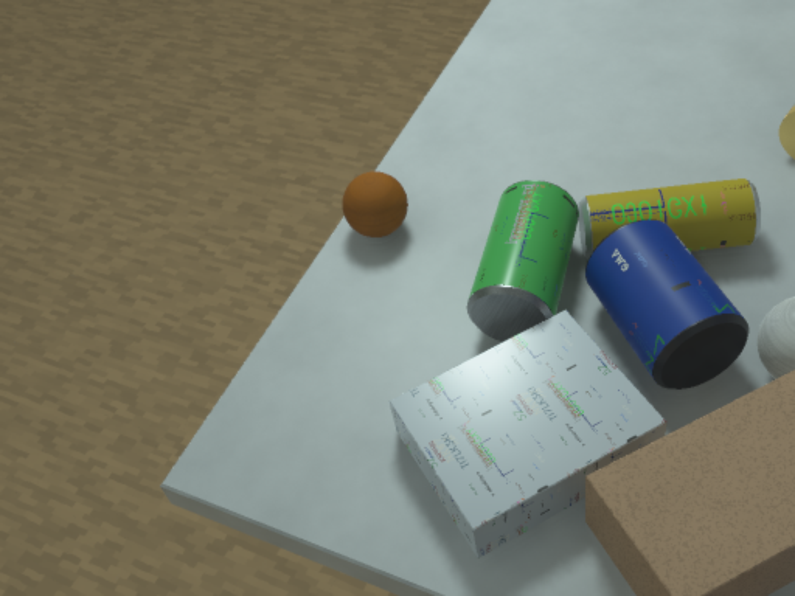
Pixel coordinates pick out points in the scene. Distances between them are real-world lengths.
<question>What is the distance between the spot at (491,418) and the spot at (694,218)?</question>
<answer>About 235 mm.</answer>
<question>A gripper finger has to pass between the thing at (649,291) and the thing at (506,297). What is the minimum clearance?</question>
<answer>About 16 mm.</answer>
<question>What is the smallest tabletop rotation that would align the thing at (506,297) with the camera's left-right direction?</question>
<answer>About 74°.</answer>
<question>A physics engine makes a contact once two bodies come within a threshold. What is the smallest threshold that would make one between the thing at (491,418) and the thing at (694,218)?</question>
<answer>About 72 mm.</answer>
